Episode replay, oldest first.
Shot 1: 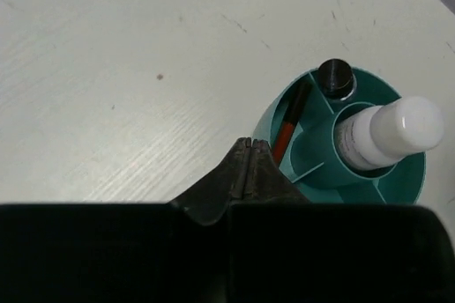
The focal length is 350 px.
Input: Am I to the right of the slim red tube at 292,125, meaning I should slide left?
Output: No
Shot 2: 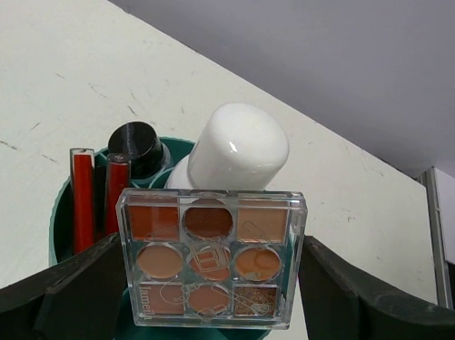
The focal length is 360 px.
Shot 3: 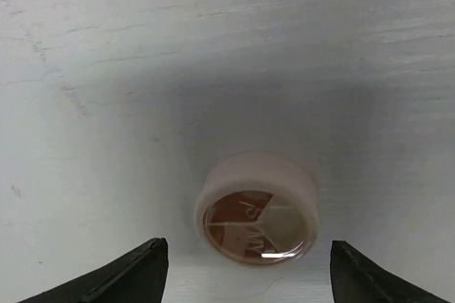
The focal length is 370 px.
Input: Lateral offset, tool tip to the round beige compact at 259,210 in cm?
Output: 0.5 to the right
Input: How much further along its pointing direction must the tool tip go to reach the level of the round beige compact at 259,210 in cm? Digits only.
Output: 0.6
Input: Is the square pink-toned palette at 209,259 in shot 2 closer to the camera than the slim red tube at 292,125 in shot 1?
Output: Yes
